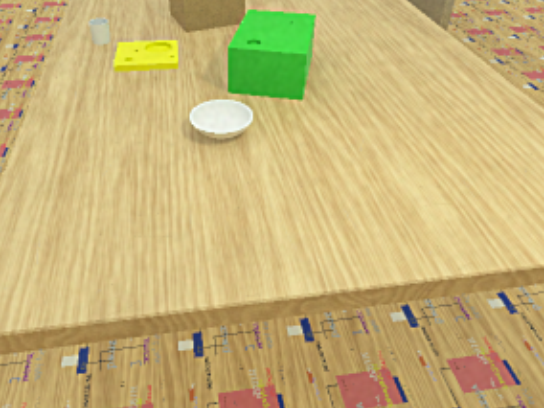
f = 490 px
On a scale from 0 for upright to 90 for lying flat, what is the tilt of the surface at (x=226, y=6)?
approx. 0°
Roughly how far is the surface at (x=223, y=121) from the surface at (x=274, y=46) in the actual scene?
approx. 131 millimeters
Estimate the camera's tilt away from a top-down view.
approx. 48°
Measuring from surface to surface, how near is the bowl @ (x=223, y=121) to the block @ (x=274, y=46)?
approx. 58 millimeters
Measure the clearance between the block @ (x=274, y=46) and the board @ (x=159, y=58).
approx. 96 millimeters
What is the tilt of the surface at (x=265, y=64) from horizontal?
approx. 90°
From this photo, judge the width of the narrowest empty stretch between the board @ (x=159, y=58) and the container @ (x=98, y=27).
approx. 32 millimeters
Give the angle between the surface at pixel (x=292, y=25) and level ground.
approx. 0°
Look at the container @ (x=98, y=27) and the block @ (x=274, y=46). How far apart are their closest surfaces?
approx. 246 millimeters
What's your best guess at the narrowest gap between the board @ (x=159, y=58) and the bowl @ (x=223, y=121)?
approx. 153 millimeters
